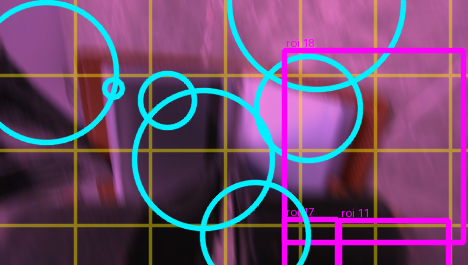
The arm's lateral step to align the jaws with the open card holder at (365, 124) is 2.2 inches to the right.
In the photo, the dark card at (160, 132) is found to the left of the gripper.
